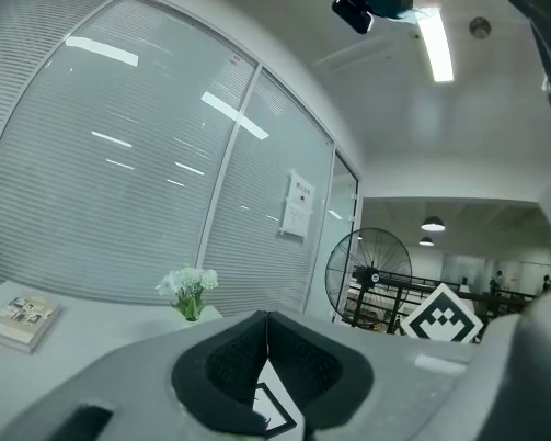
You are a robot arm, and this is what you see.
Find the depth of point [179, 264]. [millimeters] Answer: 696
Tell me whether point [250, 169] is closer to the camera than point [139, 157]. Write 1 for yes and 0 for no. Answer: 0
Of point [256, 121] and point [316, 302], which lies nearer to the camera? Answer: point [256, 121]
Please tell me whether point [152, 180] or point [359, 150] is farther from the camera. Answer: point [359, 150]
